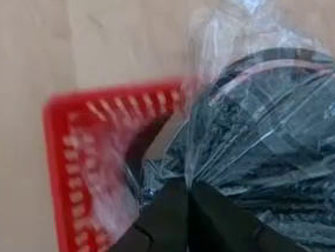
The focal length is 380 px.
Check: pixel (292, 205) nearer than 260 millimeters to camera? yes
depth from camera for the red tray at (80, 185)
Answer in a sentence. The camera is 181 millimeters from the red tray at (80, 185).
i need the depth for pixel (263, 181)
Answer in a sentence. I'd estimate 119 millimeters.
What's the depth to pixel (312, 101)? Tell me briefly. Roughly 125 millimeters.
